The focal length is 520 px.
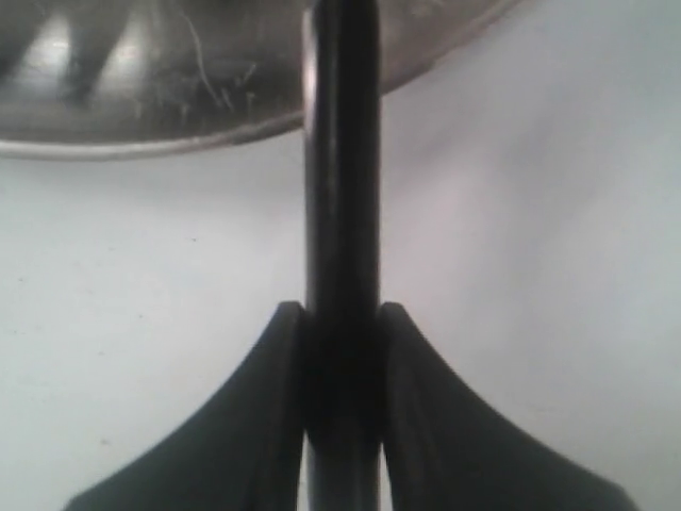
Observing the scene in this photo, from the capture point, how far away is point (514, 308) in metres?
0.17

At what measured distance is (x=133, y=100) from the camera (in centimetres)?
11.4

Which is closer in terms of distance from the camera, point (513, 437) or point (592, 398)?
point (513, 437)

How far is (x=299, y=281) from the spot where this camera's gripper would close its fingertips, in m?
0.04

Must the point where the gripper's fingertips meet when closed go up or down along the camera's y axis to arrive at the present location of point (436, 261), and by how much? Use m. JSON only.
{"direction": "up", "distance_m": 0.025}

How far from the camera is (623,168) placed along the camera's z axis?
0.15m

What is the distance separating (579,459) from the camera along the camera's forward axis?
0.21 meters

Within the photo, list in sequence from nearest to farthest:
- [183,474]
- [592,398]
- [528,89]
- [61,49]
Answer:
[183,474] → [61,49] → [528,89] → [592,398]

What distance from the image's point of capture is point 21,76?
10.8 cm

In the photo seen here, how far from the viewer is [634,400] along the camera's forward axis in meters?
0.20

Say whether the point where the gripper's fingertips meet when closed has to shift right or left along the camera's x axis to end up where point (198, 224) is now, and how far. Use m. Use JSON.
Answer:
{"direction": "left", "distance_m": 0.039}

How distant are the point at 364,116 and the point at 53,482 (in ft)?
0.53

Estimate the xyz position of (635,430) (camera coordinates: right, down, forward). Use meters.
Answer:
(0.114, 0.076, 0.204)

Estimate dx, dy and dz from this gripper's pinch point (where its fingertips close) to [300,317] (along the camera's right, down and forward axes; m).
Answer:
(-0.010, -0.015, -0.003)

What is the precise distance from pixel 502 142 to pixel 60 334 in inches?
5.23

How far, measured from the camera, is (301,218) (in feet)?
0.46

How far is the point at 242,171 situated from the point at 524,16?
0.08 metres

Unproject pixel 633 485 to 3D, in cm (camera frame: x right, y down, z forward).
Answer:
(12.3, 10.6, 22.1)

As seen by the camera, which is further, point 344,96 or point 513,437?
point 344,96

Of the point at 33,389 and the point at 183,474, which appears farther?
the point at 33,389

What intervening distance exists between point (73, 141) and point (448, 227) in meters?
0.10

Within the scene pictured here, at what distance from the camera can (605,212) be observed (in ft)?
0.51

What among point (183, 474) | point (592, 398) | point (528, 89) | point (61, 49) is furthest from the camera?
point (592, 398)

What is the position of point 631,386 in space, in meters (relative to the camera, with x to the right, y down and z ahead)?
(0.106, 0.056, 0.192)

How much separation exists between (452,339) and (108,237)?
0.352ft

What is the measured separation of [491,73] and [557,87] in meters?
0.02

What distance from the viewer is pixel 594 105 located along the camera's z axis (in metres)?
0.14
